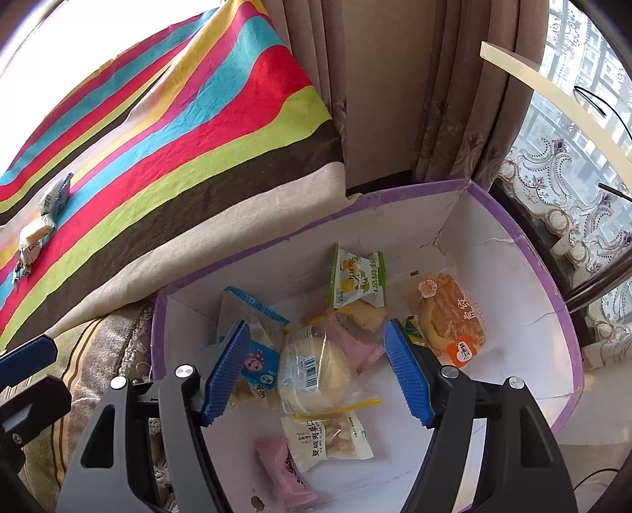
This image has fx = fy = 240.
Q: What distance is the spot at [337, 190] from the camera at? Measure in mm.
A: In camera coordinates, the spot at [337, 190] has a depth of 158 mm.
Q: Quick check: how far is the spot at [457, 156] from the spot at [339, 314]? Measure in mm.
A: The Euclidean distance from the spot at [457, 156] to the spot at [339, 314] measures 590 mm.
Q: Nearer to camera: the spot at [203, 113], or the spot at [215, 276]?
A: Depth-wise, of the spot at [203, 113] and the spot at [215, 276], the nearer is the spot at [215, 276].
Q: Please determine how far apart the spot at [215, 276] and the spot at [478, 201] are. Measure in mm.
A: In the real scene, the spot at [215, 276] and the spot at [478, 201] are separated by 248 mm, point to point.
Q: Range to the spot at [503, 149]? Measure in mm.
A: The range from the camera to the spot at [503, 149] is 437 mm.
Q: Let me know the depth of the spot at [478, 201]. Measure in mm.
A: Along the camera's viewing axis, the spot at [478, 201] is 190 mm out.
